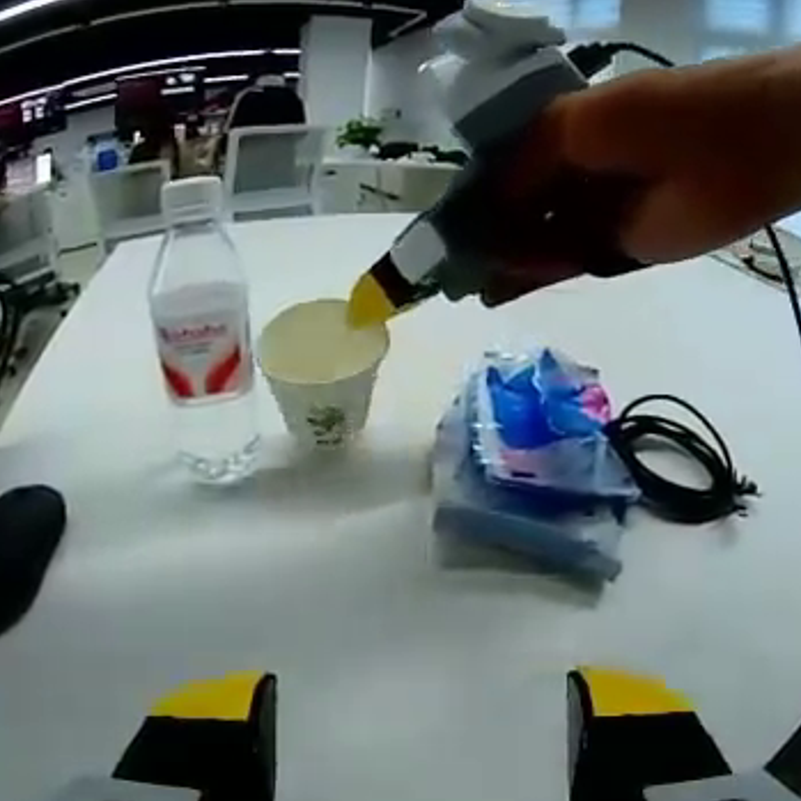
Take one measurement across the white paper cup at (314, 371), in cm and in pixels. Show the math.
True size ≈ 8.5 cm
Endpoints: (295, 434), (336, 300)
Apparent size = √((336 − 295)² + (434 − 300)²) = 140 px
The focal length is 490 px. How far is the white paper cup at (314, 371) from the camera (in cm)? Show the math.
Depth = focal length × true size / apparent size = 490 × 8.5 / 140 = 29.8 cm
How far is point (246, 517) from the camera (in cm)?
26.0
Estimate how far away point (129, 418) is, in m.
0.33
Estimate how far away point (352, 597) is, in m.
0.23
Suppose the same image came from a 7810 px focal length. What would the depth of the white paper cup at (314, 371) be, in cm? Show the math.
Depth = focal length × true size / apparent size = 7810 × 8.5 / 140 = 474.2 cm
